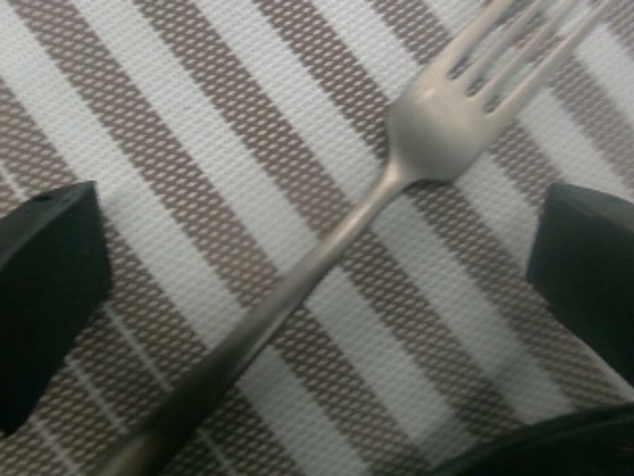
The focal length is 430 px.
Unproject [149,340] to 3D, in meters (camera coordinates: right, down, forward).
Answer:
(-0.037, 0.022, 0.092)

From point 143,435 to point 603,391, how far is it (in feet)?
0.34

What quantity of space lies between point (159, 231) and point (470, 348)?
0.248 feet

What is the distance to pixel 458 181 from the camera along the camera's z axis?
0.339 feet

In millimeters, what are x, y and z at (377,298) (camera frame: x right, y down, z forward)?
(14, 14, 99)

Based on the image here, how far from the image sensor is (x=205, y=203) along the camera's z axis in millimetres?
96

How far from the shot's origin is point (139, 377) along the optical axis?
91 mm

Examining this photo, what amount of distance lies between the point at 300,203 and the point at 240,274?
21 mm

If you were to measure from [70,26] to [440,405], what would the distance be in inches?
4.78

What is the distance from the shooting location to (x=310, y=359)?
0.314 feet

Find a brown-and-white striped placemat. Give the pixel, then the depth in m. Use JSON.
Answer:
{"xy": [199, 179], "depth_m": 0.096}

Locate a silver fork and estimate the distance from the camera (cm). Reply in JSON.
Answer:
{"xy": [337, 238], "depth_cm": 9.7}

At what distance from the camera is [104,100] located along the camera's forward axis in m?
0.10

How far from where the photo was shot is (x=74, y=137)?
9.4cm

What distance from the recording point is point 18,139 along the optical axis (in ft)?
0.30

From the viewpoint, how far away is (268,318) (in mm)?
94
